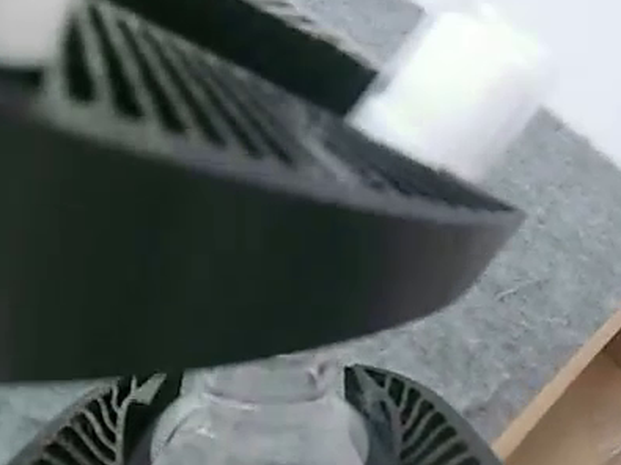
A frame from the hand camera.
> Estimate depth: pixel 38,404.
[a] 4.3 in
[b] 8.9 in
b
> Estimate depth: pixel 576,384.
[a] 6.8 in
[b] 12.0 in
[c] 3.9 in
b
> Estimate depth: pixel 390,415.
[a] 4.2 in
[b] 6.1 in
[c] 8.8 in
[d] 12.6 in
a
